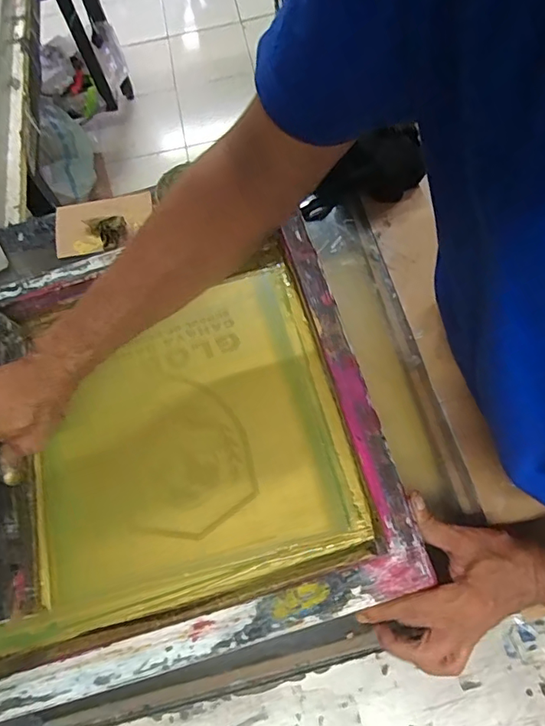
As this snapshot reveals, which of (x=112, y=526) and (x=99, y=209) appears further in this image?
(x=99, y=209)

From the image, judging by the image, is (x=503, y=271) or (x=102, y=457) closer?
(x=503, y=271)

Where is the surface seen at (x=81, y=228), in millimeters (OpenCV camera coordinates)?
(-240, -168, 613)

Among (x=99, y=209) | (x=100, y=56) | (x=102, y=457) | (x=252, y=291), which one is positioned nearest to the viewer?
(x=102, y=457)

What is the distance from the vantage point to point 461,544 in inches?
16.22

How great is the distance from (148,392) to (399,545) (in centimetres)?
28.3

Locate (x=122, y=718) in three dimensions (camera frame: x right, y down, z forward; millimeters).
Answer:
(-131, 310, 428)

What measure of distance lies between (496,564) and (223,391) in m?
0.284

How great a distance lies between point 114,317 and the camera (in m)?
0.399

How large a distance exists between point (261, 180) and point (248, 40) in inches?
66.13

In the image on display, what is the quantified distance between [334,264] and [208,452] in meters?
0.309

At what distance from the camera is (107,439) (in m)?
0.500

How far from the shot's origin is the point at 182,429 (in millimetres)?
494

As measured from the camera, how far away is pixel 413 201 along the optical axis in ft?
1.968

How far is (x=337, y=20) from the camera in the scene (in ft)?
0.853

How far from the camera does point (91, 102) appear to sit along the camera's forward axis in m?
1.388

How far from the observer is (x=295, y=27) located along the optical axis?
0.276 meters

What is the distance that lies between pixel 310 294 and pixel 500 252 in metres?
0.235

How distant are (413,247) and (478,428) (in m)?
0.214

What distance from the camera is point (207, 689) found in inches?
17.01

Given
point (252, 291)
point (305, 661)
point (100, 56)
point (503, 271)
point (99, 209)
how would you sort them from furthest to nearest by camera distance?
1. point (100, 56)
2. point (99, 209)
3. point (252, 291)
4. point (305, 661)
5. point (503, 271)

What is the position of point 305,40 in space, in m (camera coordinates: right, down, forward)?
(0.018, -0.180, 0.277)

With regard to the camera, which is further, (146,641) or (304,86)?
(146,641)
